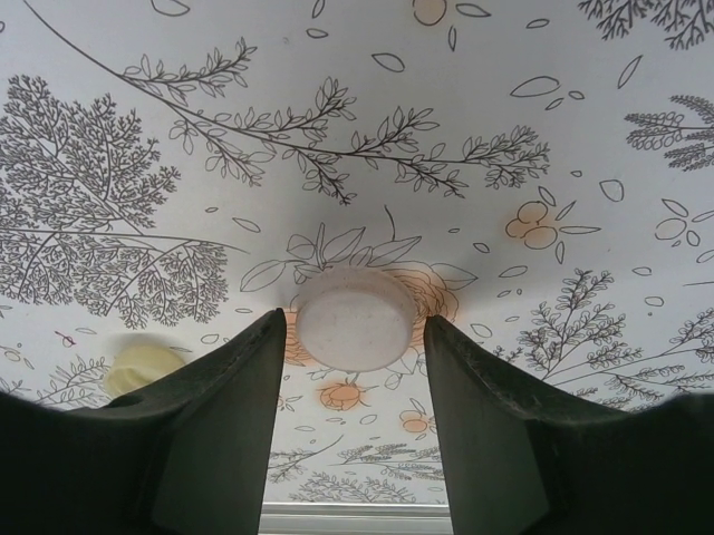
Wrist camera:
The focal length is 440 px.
- What's the depth of the white cap at (x=355, y=312) in this frame (centimetres)? Just the number.
= 13.7
- Looking at the white cap at (x=355, y=312), how wide is it (centimetres)? Just the number.
= 3.7
